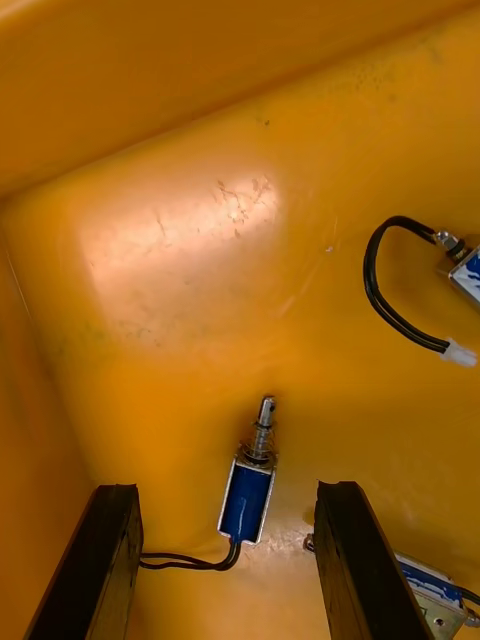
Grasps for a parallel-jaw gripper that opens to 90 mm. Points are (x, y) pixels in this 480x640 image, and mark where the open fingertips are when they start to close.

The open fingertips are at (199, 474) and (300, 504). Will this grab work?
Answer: Yes

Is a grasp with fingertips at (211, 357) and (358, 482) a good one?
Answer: No

